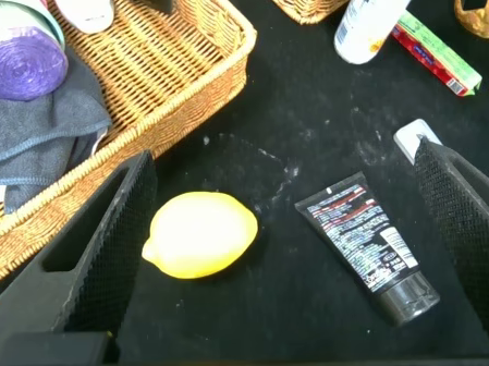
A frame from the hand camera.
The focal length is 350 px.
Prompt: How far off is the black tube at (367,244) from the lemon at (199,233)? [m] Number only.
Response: 0.140

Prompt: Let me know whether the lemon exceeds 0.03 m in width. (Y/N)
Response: Y

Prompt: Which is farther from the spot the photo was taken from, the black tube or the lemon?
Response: black tube

